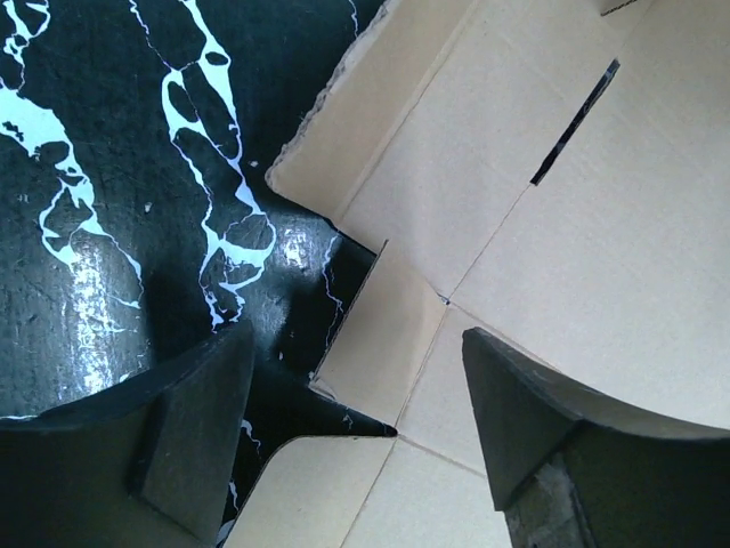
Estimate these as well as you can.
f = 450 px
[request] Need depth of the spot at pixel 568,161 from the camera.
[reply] 19.0 centimeters
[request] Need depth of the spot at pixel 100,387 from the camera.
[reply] 14.9 centimeters
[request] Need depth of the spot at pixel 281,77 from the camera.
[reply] 16.3 centimeters
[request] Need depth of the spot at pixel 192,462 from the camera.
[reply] 9.5 centimeters
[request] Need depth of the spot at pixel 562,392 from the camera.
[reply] 8.7 centimeters
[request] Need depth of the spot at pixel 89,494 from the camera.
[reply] 6.0 centimeters
